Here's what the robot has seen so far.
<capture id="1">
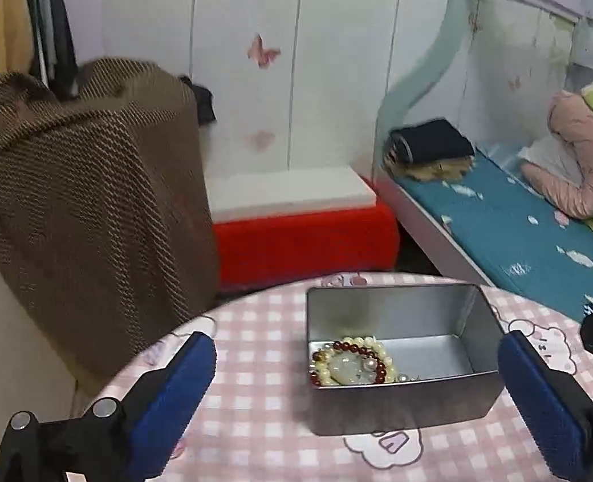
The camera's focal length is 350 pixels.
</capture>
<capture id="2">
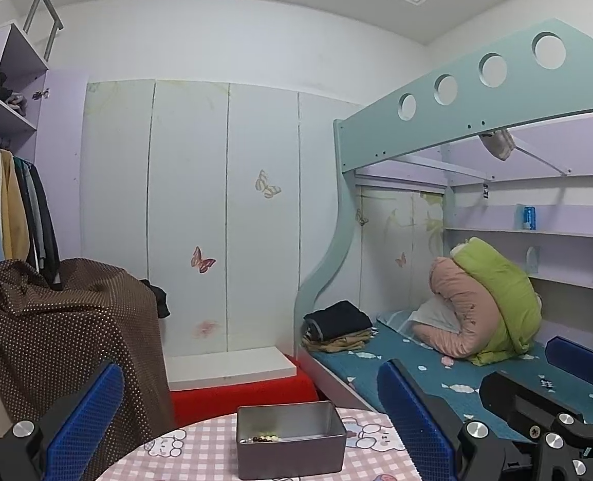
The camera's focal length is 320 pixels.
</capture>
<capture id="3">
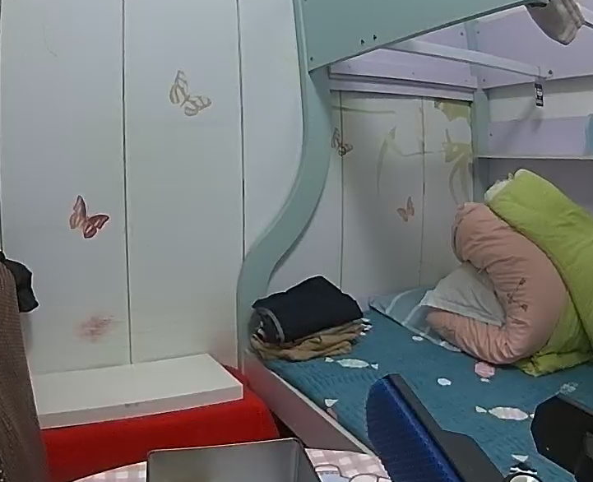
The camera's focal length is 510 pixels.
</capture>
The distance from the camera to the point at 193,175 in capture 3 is 1.655 m.
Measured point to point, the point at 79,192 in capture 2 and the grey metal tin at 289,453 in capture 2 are 1.506 m apart.
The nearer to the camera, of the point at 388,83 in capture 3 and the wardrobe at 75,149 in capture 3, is the wardrobe at 75,149 in capture 3.
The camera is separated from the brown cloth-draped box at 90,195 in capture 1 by 0.599 m.
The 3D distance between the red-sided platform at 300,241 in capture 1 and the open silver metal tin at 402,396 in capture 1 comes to 1.072 m.
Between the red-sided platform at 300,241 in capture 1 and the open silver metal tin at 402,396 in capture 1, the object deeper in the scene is the red-sided platform.
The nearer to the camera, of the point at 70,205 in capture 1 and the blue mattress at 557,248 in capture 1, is the point at 70,205 in capture 1.
